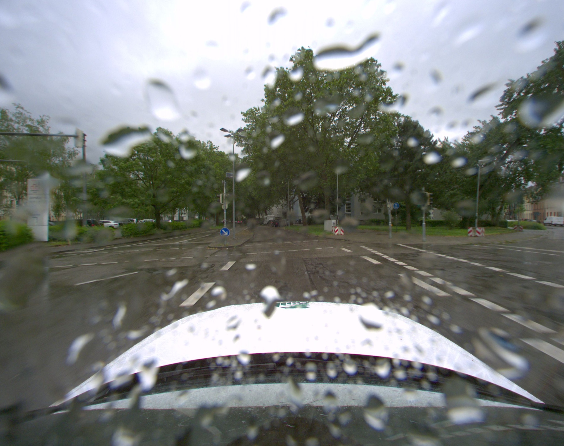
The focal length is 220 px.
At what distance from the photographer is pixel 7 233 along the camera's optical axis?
12301 millimetres

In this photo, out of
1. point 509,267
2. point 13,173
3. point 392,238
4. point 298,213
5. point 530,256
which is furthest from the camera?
point 298,213

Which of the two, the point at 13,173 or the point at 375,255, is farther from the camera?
the point at 13,173

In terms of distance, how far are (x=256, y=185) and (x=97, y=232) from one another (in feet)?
93.6

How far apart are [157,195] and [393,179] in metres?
27.1

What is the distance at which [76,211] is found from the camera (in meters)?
61.2

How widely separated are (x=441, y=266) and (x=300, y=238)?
11.5m

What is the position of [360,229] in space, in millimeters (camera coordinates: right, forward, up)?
(9666, 26394, -764)

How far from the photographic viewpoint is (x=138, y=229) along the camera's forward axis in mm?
23131

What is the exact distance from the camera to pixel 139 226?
23173mm

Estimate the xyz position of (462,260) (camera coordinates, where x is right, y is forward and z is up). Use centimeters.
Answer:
(613, 727, -125)

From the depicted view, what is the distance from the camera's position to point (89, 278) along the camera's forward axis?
6.29 meters

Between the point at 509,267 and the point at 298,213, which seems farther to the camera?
the point at 298,213

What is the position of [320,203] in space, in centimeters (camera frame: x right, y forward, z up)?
(910, 5079, 452)

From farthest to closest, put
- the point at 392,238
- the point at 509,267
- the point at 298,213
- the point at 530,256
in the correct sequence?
the point at 298,213, the point at 392,238, the point at 530,256, the point at 509,267

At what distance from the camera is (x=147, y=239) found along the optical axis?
2107 cm

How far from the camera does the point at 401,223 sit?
153 ft

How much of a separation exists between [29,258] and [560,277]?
74.5 feet

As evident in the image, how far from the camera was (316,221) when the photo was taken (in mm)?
48483

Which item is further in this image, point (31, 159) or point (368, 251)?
point (31, 159)

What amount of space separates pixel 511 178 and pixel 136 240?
158 ft

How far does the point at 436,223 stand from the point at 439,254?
4092cm

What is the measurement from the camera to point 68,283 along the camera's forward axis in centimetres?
590
